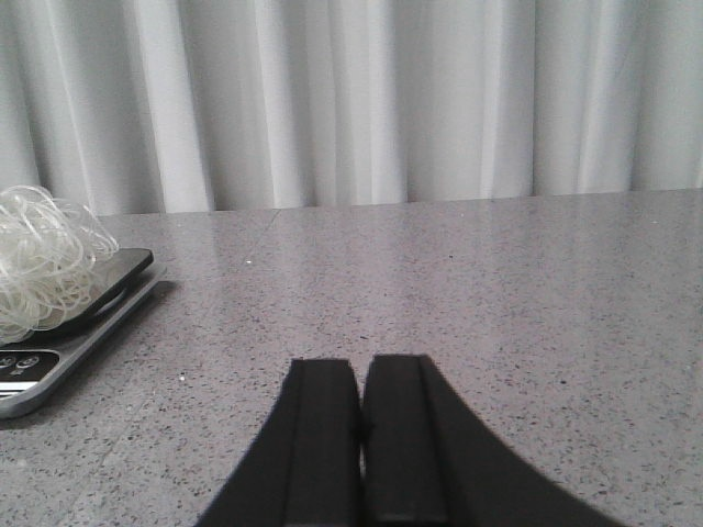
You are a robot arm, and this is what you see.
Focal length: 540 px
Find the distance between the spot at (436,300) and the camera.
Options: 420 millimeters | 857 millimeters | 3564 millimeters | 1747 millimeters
420 millimeters
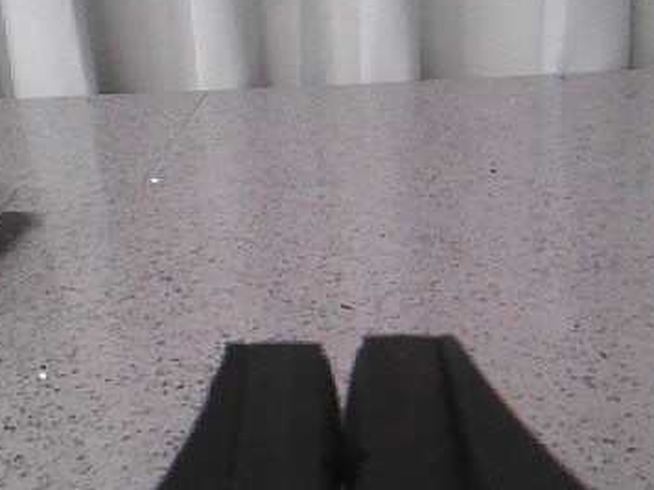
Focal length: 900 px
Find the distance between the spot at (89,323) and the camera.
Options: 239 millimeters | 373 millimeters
373 millimeters
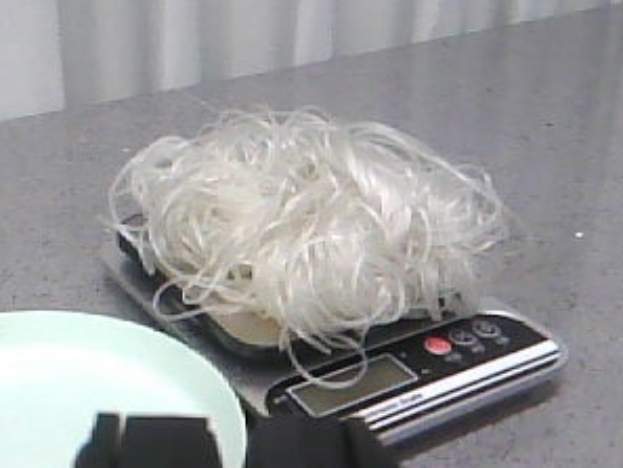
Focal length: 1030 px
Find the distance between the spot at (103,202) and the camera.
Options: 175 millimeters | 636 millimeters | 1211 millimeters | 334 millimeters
636 millimeters
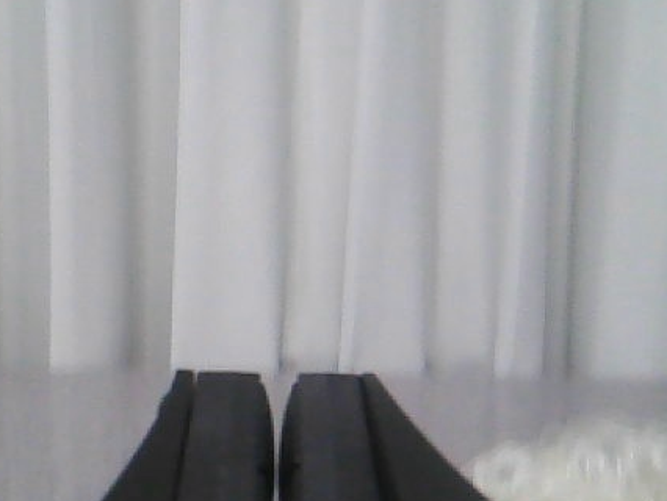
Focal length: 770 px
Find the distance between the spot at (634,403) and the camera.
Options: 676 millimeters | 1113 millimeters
676 millimeters
